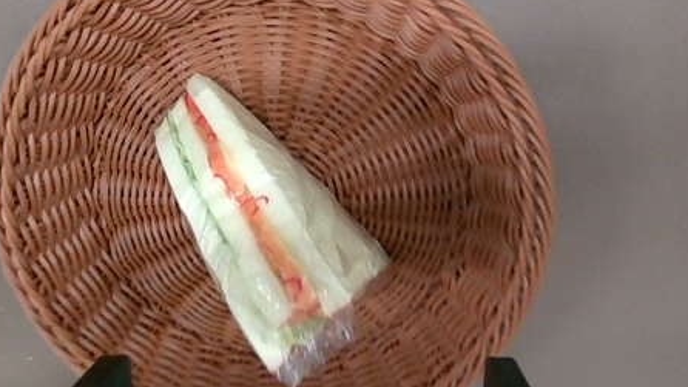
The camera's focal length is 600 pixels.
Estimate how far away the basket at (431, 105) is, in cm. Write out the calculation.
Real span ≈ 28.8 cm
Edge pixels: (36, 28), (507, 341)
Apparent span = √((507 − 36)² + (341 − 28)²) = 566 px
Depth = focal length × real span ÷ apparent span = 600 × 28.8 ÷ 566 = 30.5 cm
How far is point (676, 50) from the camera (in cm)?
33.6
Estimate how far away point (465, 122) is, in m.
0.327
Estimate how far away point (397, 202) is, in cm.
34.9
